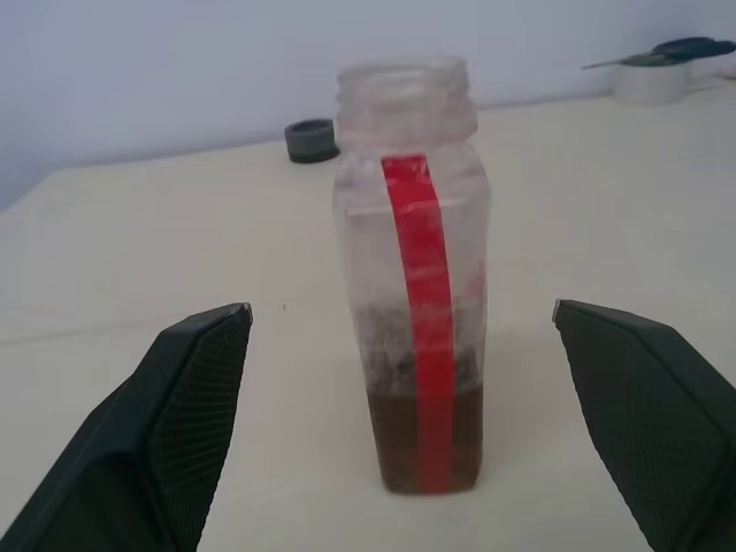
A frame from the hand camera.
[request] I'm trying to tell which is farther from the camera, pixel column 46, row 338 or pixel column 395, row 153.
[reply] pixel column 46, row 338
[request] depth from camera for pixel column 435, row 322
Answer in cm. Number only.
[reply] 14.1
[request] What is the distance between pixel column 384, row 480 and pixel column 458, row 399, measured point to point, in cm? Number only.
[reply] 5.5
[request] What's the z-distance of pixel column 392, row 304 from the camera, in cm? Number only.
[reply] 14.0
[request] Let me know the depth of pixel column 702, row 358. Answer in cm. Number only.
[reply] 6.9
